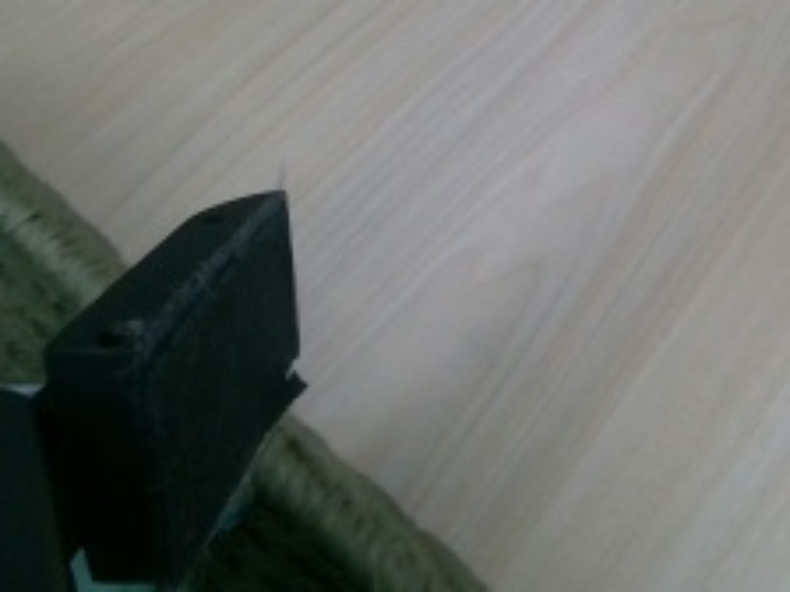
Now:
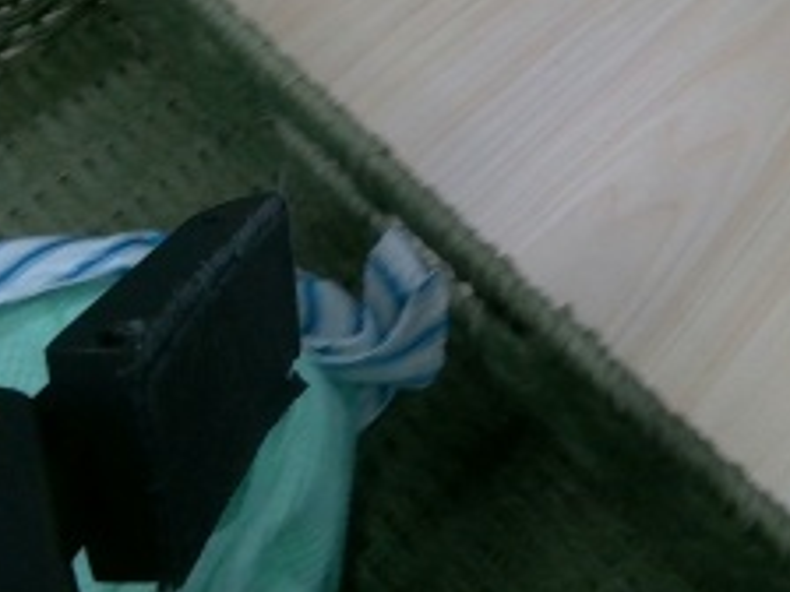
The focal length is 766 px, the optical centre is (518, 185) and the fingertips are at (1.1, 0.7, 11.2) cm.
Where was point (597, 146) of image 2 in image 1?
[455, 205]
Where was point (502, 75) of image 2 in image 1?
[353, 135]
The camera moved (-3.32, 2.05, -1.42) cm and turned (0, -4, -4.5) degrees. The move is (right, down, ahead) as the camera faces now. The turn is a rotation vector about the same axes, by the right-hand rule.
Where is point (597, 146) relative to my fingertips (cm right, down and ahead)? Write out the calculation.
In image 1: (455, 205)
Lens distortion: small
Without the rotation = (455, 205) rotated by (0, 4, 4.5) degrees = (507, 202)
Parallax in x = 507 - 597 = -90 px
Pixels from centre = 507 - 518 = -11 px
Depth = (focal length * move right - pixels from centre * move ahead) / parallax = (766 * (-3.32) - (-11) * (-1.42)) / (-90) = (-2543.12 - 15.62) / (-90) = -2558.74 / (-90) = 28.4 cm
Right of the camera = (x - centre x) * depth / focal length = (597 - 518) * 28.4 / 766 = 2.9 cm
Down from the camera = (y - centre y) * depth / focal length = (146 - 185) * 28.4 / 766 = -1.4 cm
Offset = (right, down, depth) - fingertips = (2.9, -1.4, 28.4) - (1.1, 0.7, 11.2) = (1.8, -2.1, 17.2) cm
Between the fingers? no
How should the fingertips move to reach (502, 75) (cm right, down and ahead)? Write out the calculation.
In image 1: (353, 135)
Lens distortion: small
Without the rotation = (353, 135) rotated by (0, 4, 4.5) degrees = (413, 125)
Parallax in x = 413 - 502 = -89 px
Pixels from centre = 413 - 518 = -105 px
Depth = (focal length * move right - pixels from centre * move ahead) / parallax = (766 * (-3.32) - (-105) * (-1.42)) / (-89) = (-2543.12 - 149.1) / (-89) = -2692.22 / (-89) = 30.2 cm
Right of the camera = (x - centre x) * depth / focal length = (502 - 518) * 30.2 / 766 = -0.6 cm
Down from the camera = (y - centre y) * depth / focal length = (75 - 185) * 30.2 / 766 = -4.3 cm
Offset = (right, down, depth) - fingertips = (-0.6, -4.3, 30.2) - (1.1, 0.7, 11.2) = (-1.7, -5.0, 19.0) cm
Between the fingers? no
